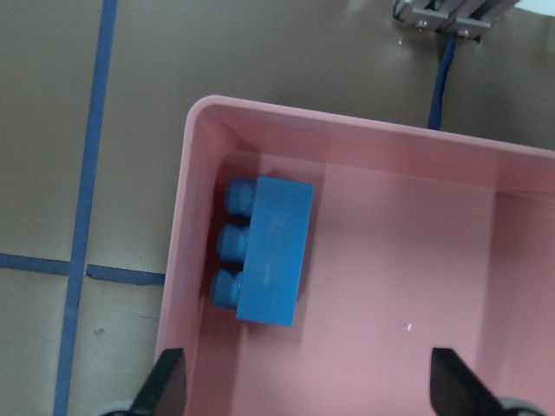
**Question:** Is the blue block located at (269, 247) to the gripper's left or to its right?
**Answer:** left

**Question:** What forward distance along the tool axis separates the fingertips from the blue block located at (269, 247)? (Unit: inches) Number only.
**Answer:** 4.1

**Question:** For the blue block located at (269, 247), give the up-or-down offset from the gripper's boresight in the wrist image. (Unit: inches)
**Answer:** up: 0.8

